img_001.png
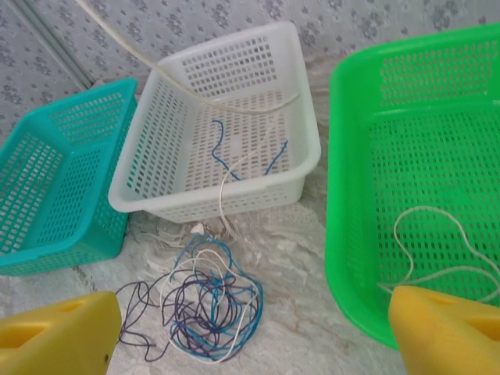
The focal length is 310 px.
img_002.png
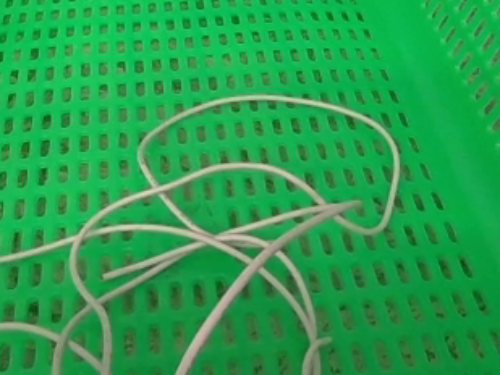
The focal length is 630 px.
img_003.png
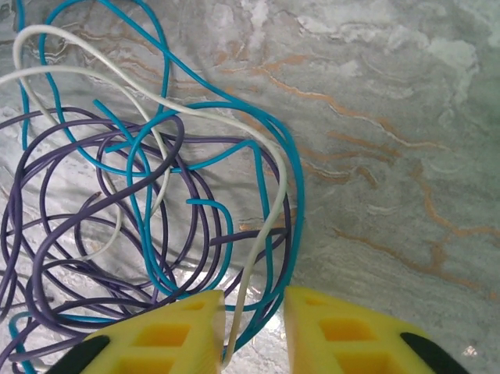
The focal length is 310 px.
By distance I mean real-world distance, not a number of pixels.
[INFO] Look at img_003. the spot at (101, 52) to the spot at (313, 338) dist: 12.2 centimetres
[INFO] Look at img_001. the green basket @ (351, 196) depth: 32.2 centimetres
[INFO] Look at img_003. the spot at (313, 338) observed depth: 6.2 centimetres
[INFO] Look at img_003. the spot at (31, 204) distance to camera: 14.9 centimetres
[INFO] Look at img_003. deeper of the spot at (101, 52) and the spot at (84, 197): the spot at (84, 197)
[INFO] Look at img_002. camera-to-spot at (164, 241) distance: 19.0 centimetres
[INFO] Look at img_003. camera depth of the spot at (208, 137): 11.2 centimetres
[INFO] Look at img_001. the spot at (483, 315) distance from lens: 7.1 centimetres
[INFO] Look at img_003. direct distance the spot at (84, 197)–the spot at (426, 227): 13.6 centimetres
